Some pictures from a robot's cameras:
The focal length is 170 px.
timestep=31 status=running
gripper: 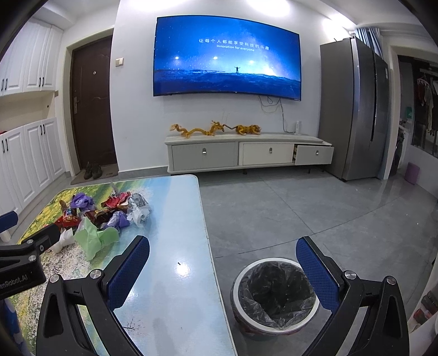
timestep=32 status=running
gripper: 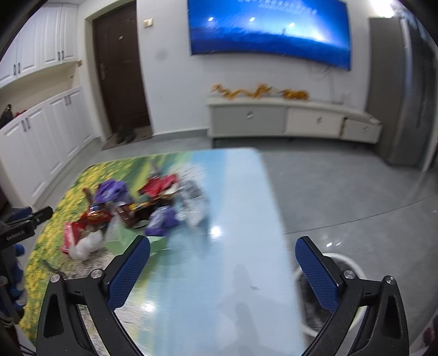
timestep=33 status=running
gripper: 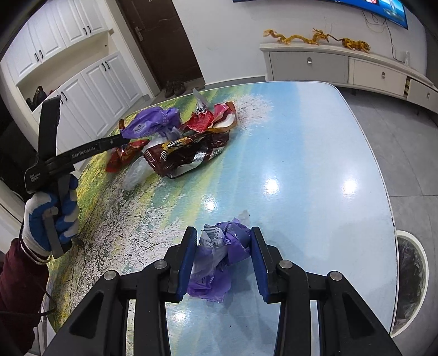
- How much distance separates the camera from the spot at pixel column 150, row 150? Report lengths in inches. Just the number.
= 7.8
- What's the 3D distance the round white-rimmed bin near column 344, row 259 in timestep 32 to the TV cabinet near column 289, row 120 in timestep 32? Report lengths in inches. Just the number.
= 47.1
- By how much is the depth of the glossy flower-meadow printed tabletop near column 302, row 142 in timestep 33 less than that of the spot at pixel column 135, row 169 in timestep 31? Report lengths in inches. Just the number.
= 59.4
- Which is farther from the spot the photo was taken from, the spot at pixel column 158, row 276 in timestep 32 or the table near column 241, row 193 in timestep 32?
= table near column 241, row 193 in timestep 32
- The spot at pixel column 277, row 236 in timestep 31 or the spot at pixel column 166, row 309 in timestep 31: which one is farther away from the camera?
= spot at pixel column 277, row 236 in timestep 31
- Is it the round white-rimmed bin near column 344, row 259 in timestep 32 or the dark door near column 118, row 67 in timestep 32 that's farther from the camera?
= dark door
